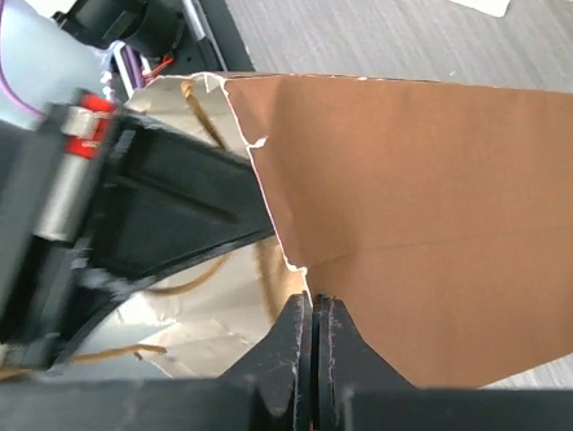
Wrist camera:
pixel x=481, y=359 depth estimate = 172mm
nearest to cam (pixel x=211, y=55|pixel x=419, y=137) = pixel x=419, y=137
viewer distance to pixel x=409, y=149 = 169mm
